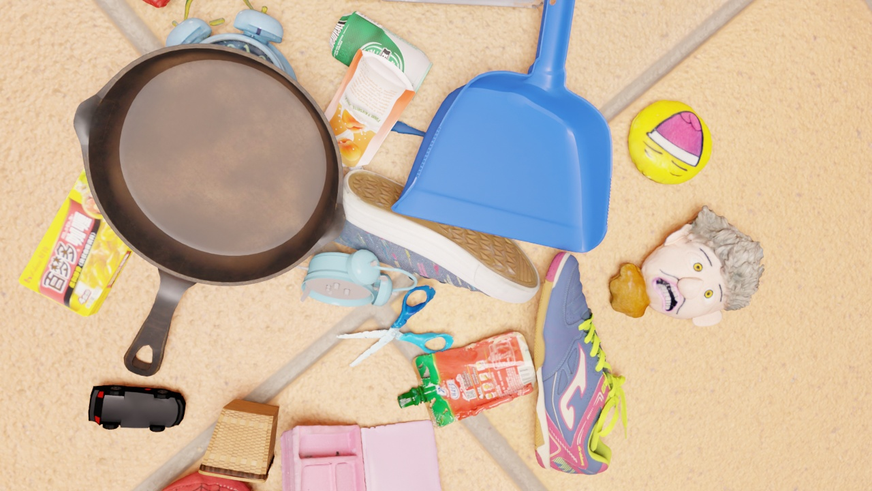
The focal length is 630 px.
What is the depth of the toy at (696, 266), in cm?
69.0
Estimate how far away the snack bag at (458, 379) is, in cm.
68.9
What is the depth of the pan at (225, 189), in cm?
60.8
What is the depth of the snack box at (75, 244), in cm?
63.3
